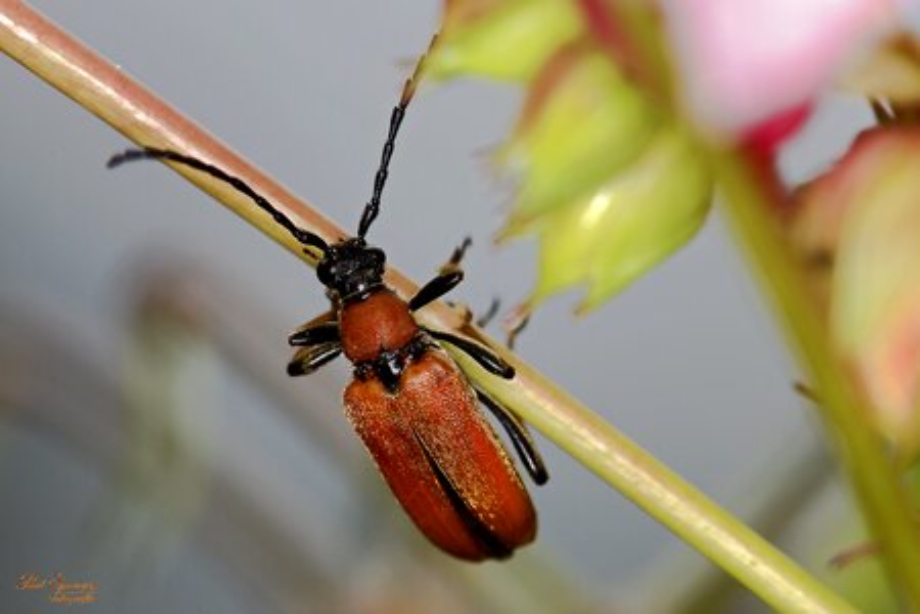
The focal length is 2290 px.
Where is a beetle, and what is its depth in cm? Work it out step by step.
Location: (407, 379)
Endpoints: (170, 150), (510, 555)
Size in pixels = sqrt((510 - 170)^2 + (555 - 150)^2) = 529 px
Real size ≈ 2.4 cm
Distance = focal length * real size / size in pixels = 2290 * 2.4 / 529 = 10.4 cm
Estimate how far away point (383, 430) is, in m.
0.10
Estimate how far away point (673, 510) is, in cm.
6.6
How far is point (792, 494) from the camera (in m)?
0.10
